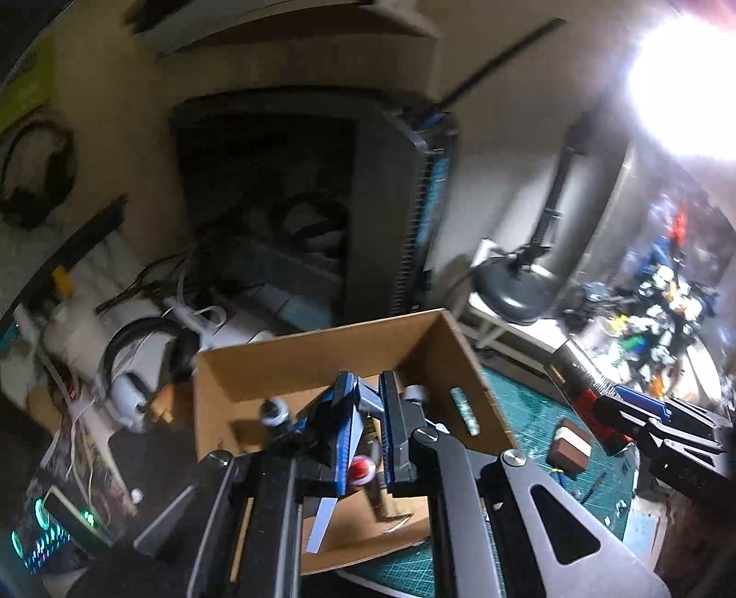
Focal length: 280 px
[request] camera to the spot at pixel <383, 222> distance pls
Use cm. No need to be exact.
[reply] In this image, the depth of the spot at pixel <383, 222> is roughly 32cm.
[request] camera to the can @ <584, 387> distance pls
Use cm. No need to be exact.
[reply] In this image, the depth of the can @ <584, 387> is roughly 16cm.
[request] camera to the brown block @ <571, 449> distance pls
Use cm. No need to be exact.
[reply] In this image, the depth of the brown block @ <571, 449> is roughly 37cm.
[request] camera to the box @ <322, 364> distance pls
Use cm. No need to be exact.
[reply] In this image, the depth of the box @ <322, 364> is roughly 40cm.
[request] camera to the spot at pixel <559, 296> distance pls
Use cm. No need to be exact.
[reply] In this image, the depth of the spot at pixel <559, 296> is roughly 39cm.
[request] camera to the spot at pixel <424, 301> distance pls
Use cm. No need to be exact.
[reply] In this image, the depth of the spot at pixel <424, 301> is roughly 48cm.
